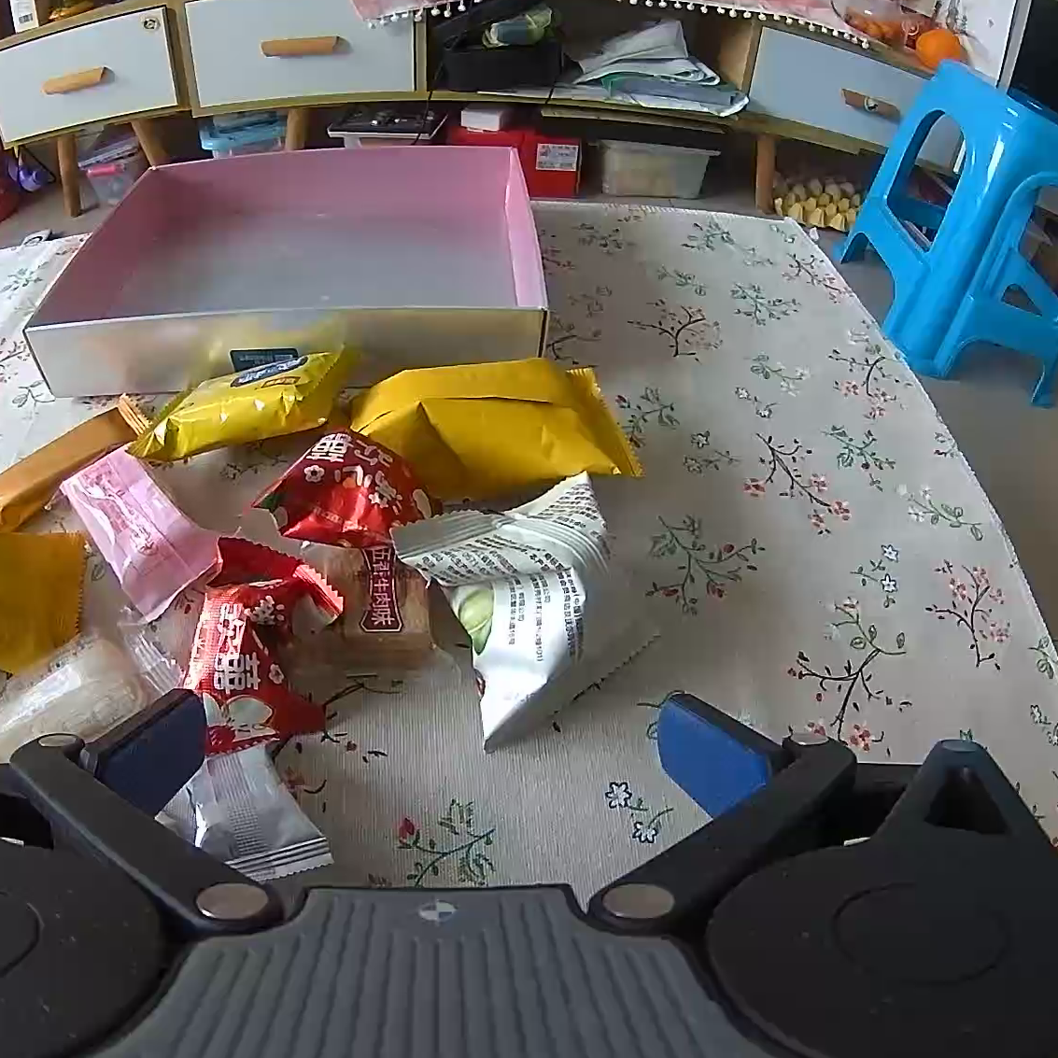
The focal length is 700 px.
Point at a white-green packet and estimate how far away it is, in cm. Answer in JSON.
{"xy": [532, 582], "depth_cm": 20.7}
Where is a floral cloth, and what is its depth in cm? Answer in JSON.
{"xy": [818, 557], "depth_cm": 26.2}
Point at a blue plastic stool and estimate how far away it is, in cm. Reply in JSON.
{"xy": [927, 283], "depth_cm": 78.6}
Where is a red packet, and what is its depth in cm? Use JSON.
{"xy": [262, 599], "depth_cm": 20.7}
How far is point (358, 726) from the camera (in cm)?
21.8
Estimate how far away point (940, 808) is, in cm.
6.7
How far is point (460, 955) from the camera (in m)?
0.050
